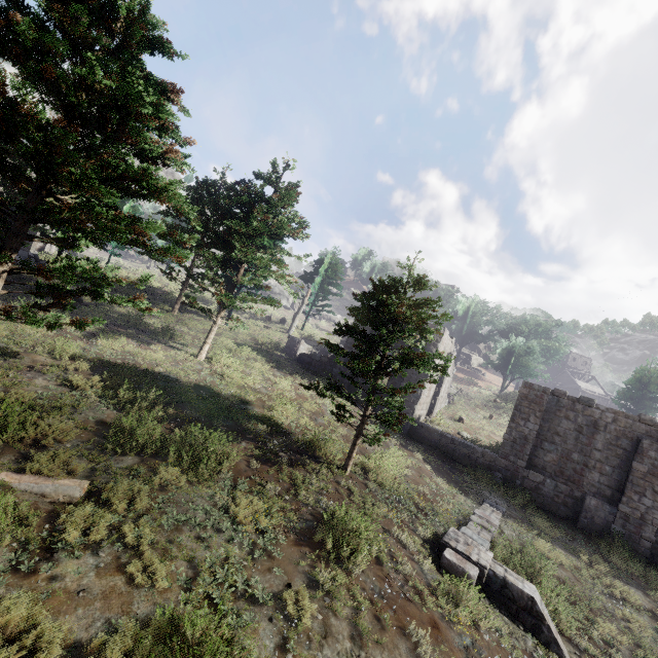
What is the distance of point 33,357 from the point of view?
11289 mm

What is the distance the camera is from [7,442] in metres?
7.04

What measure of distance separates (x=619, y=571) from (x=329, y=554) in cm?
1285

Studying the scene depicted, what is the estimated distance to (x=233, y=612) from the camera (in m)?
5.72

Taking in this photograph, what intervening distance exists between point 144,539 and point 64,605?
53.8 inches

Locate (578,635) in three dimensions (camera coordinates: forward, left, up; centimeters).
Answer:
(878, -665, -819)

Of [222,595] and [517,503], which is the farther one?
[517,503]

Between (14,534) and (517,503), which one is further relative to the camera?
(517,503)

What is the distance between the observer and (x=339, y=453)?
12.9 meters

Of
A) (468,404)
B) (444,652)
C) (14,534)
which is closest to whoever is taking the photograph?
(14,534)

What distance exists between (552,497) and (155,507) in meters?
18.0

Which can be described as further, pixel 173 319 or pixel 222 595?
pixel 173 319

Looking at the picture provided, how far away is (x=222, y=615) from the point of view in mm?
5594

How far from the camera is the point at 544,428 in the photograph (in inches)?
674

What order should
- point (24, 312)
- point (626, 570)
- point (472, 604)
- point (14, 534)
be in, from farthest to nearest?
point (626, 570) > point (472, 604) > point (24, 312) > point (14, 534)

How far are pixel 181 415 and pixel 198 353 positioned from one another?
23.5 feet

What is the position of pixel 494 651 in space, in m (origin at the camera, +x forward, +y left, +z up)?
(7.00, -3.51, -6.86)

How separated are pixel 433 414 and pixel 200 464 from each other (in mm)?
19639

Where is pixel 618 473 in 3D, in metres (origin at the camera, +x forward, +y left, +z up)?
(15.24, -13.41, -6.69)

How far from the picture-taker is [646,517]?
14188 millimetres

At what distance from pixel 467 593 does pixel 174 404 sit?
33.7 feet

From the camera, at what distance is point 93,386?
34.8ft

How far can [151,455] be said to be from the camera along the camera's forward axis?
8430 millimetres
